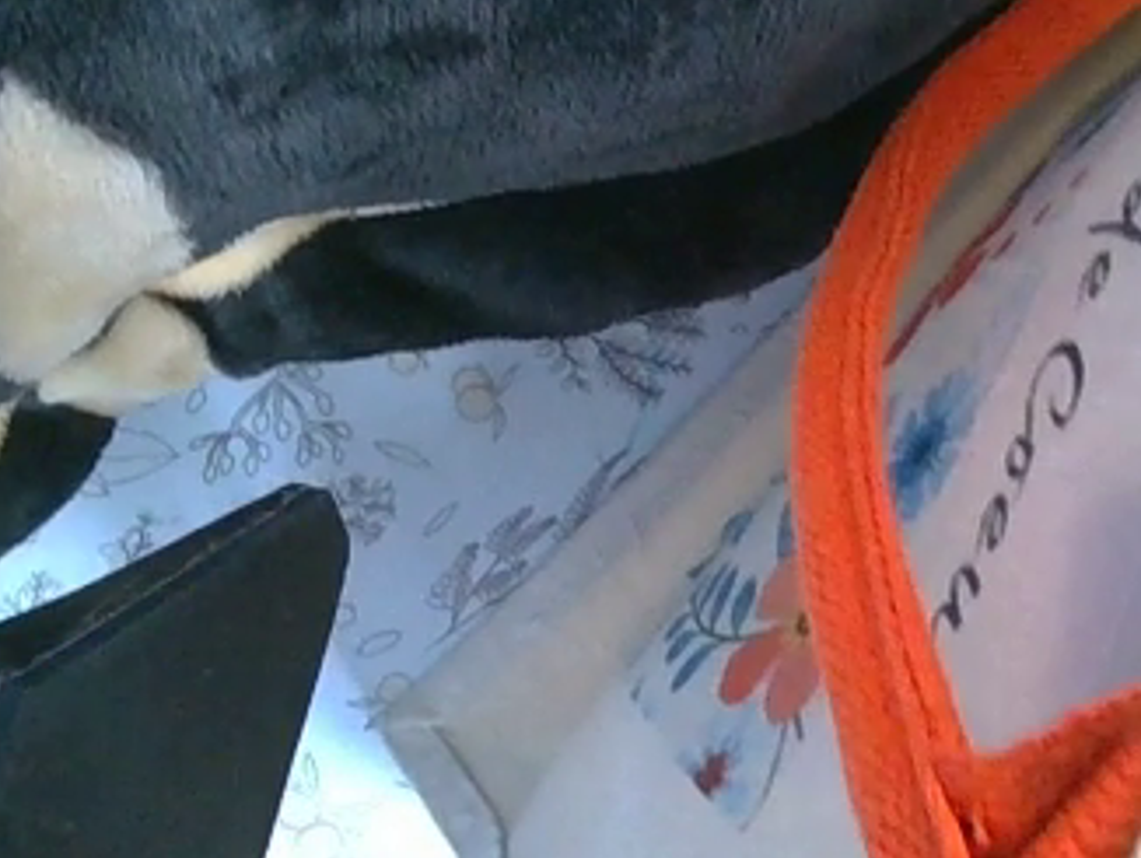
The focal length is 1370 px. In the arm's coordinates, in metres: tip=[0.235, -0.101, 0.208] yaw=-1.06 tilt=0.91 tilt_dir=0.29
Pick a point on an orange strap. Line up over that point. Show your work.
Orange strap: at (1002, 849)
Going straight down, the gripper lands at: (538, 430)
Offset right in the picture ≈ 0.010 m
Offset up in the picture ≈ -0.021 m
Picture right, in the arm's axes = (cos(yaw), sin(yaw)) = (cos(-1.06), sin(-1.06)) = (0.489, -0.872)
Picture up, in the arm's axes = (-sin(yaw), cos(yaw)) = (0.872, 0.489)
Move = offset right × picture right + offset up × picture up = 0.010 × (0.489, -0.872) + (-0.021) × (0.872, 0.489) = (-0.013, -0.019) m
New position = tip + move = (0.235, -0.101) + (-0.013, -0.019) = (0.222, -0.120) m
Distance to move = √((-0.013)² + (-0.019)²) = 0.023 m
Lined up before the move (within 0.02 m)? 0.023 ≥ 0.02, so no
